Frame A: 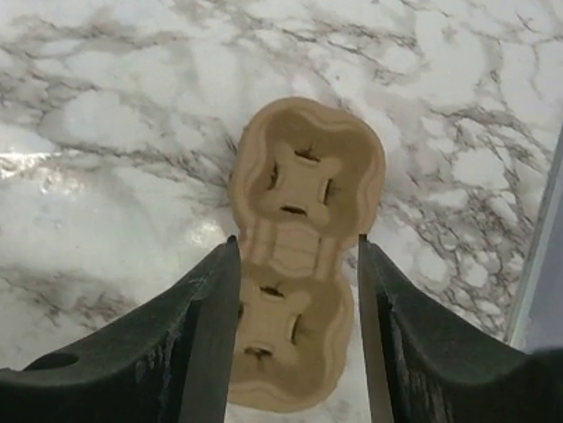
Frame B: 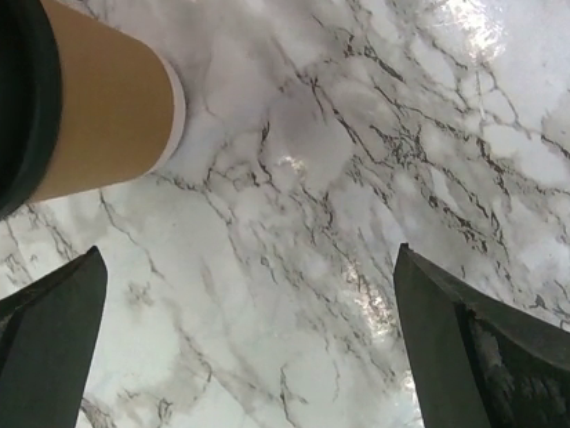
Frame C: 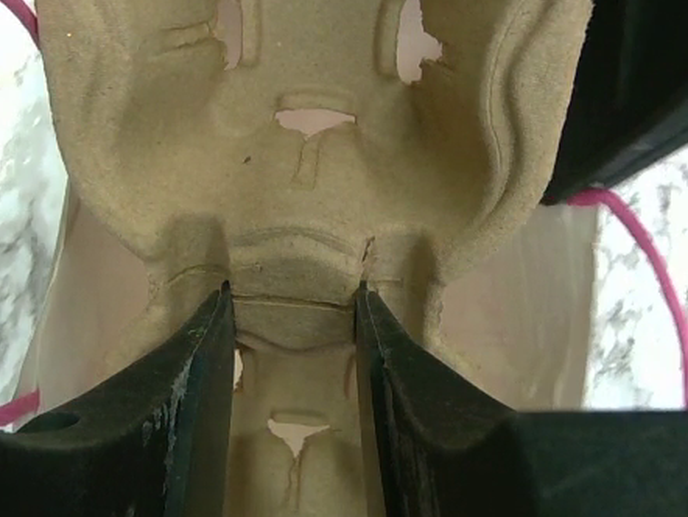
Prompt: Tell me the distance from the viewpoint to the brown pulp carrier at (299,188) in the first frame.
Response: 432 mm.

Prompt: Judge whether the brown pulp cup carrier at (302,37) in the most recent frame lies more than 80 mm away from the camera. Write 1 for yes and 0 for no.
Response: 1

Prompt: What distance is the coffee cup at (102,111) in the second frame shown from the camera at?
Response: 185 mm.

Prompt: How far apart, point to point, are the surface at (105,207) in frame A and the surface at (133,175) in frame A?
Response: 32 mm.

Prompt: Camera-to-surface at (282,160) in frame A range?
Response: 429 mm.

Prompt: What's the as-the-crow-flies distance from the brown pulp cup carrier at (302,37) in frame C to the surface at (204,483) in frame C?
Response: 98 mm.

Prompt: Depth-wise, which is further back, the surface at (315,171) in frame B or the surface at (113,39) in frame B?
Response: The surface at (315,171) in frame B.

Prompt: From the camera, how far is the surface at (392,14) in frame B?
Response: 210 mm.

